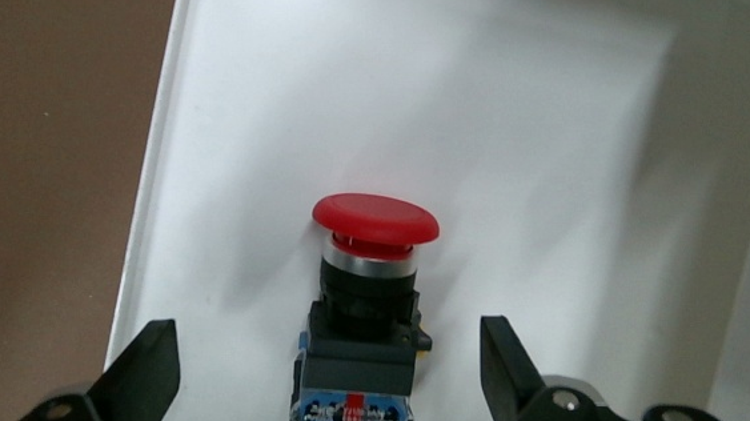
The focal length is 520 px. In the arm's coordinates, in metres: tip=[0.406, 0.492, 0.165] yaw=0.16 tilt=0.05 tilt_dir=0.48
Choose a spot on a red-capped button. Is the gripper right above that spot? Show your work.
Red-capped button: pixel (367, 313)
Going straight down, the gripper lands at: (328, 326)
Offset right in the picture ≈ 0.011 m
Offset up in the picture ≈ 0.012 m
Picture right, in the arm's axes = (cos(yaw), sin(yaw)) = (cos(0.16), sin(0.16)) = (0.987, 0.159)
Picture up, in the arm's axes = (-sin(yaw), cos(yaw)) = (-0.159, 0.987)
Move = offset right · picture right + offset up · picture up = 0.011 · (0.987, 0.159) + 0.012 · (-0.159, 0.987) = (0.009, 0.014) m
Target = tip + move = (0.406, 0.492) + (0.009, 0.014) = (0.415, 0.506) m
Distance to move = √(0.009² + 0.014²) = 0.017 m
Lined up (within 0.02 m)? 0.017 < 0.02, so yes
